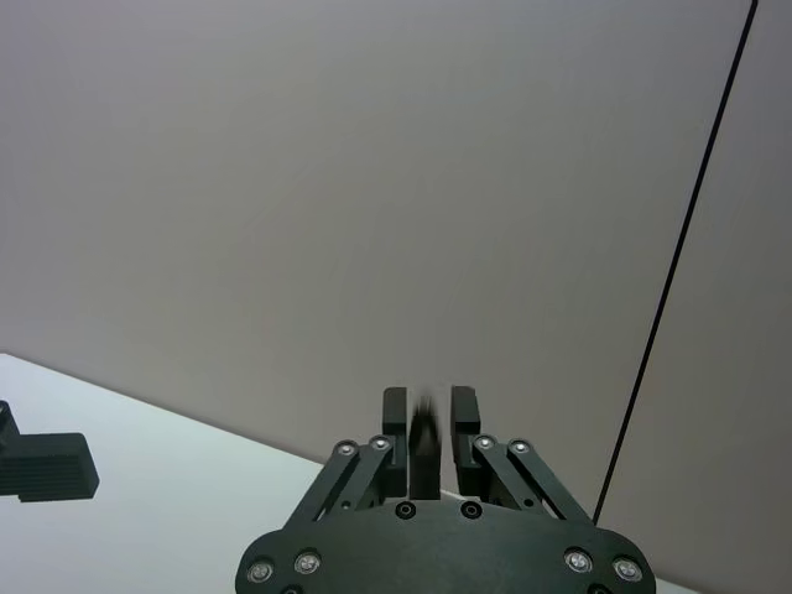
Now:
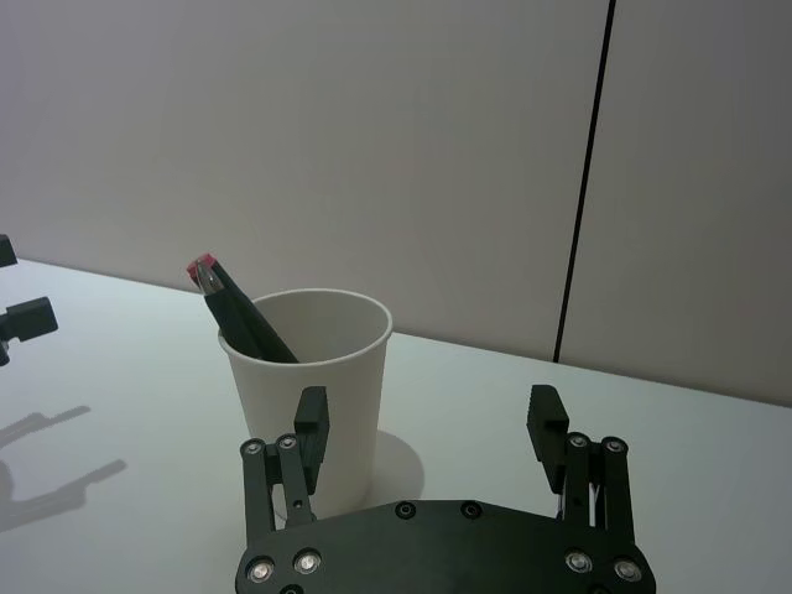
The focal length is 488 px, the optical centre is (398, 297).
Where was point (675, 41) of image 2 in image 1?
[736, 277]
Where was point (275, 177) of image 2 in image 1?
[317, 317]
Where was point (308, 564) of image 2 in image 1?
on the gripper
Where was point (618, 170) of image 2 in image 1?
[672, 376]
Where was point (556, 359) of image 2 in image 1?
hidden
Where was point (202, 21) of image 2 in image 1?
[277, 158]
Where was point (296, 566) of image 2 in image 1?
on the gripper
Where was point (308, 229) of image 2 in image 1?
[341, 375]
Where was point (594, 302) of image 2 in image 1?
[633, 497]
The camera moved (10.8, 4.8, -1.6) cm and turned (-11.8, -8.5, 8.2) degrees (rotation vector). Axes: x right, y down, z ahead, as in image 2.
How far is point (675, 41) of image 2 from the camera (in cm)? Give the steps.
Match in image 1: (736, 277)
Lens distortion: small
Without the rotation = (736, 277) rotated by (11.8, 8.5, -8.2) degrees = (860, 101)
Shift in x = 860 - 675 = 185 px
Pixels from centre = 860 - 398 = 462 px
Depth = (focal length * move right - pixels from centre * move ahead) / shift = (488 * 10.8 - 462 * (-1.6)) / 185 = (5270.4 - (-739.2)) / 185 = 6009.6 / 185 = 32.5 cm
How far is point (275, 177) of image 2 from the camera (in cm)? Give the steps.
Match in image 1: (317, 317)
Lens distortion: small
Without the rotation = (317, 317) rotated by (11.8, 8.5, -8.2) degrees = (386, 223)
Shift in x = 386 - 275 = 111 px
Pixels from centre = 386 - 398 = -12 px
Depth = (focal length * move right - pixels from centre * move ahead) / shift = (488 * 10.8 - (-12) * (-1.6)) / 111 = (5270.4 - 19.2) / 111 = 5251.2 / 111 = 47.3 cm
